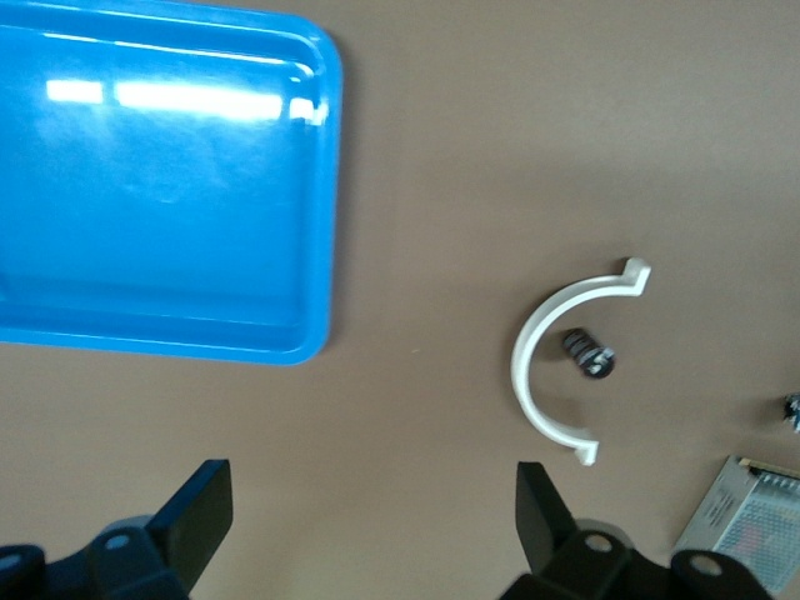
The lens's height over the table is 40.2 cm.
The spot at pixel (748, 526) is 3.7 cm above the table.
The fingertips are 26.8 cm off the table.
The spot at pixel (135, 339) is 2.7 cm above the table.
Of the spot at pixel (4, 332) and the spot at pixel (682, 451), the spot at pixel (682, 451) is lower.
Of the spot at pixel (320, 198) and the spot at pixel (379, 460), the spot at pixel (320, 198) is higher.
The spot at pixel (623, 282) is 1.6 cm above the table.
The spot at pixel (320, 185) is 2.4 cm above the table.
